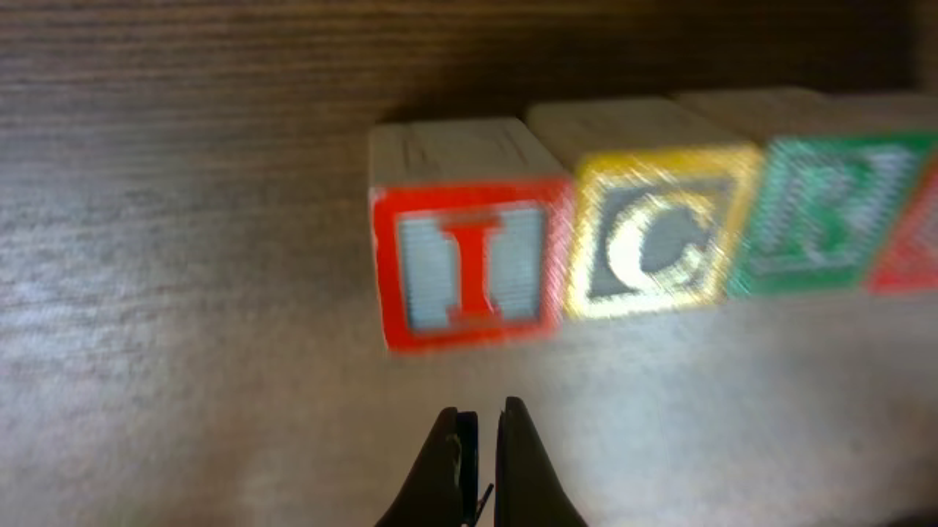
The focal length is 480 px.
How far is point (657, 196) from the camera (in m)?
0.073
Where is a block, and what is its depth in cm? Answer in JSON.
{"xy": [471, 183], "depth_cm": 6.5}
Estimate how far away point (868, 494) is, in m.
0.208
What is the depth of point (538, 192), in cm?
6.7
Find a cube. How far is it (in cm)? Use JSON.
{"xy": [847, 151], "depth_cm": 7.4}
